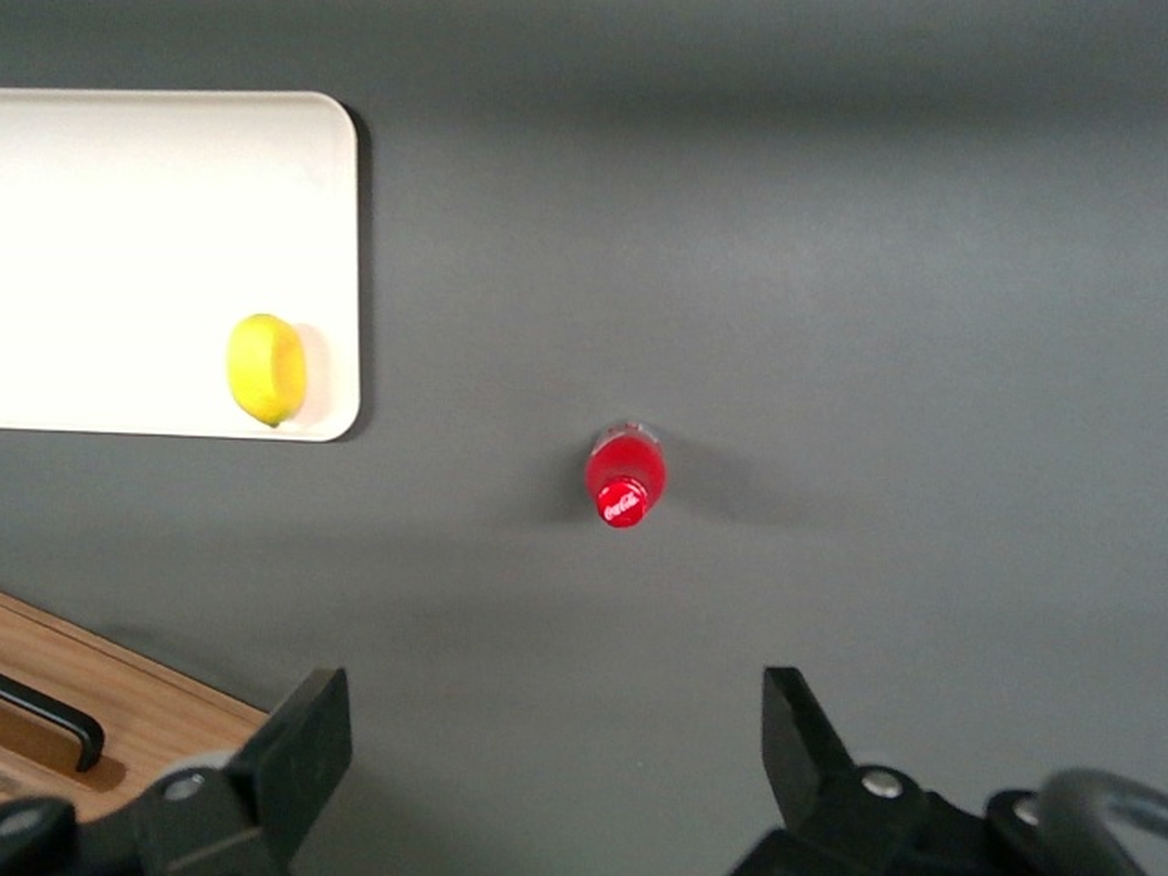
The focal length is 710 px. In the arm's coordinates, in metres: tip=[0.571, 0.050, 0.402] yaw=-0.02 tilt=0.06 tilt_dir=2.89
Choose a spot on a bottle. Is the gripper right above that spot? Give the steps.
Bottle: at (626, 475)
Spot straight below the gripper: (602, 486)
Offset right in the image ≈ 0.014 m
Offset up in the image ≈ 0.004 m
Image right, in the arm's axes = (cos(yaw), sin(yaw)) = (cos(-0.02), sin(-0.02)) = (1.000, -0.020)
Image up, in the arm's axes = (-sin(yaw), cos(yaw)) = (0.020, 1.000)
Move = offset right × image right + offset up × image up = 0.014 × (1.000, -0.020) + 0.004 × (0.020, 1.000) = (0.014, 0.004) m
Target = tip + move = (0.571, 0.050) + (0.014, 0.004) = (0.585, 0.054) m
Length of the move = √(0.014² + 0.004²) = 0.015 m
Lined up (within 0.02 m)? 0.015 < 0.02, so yes
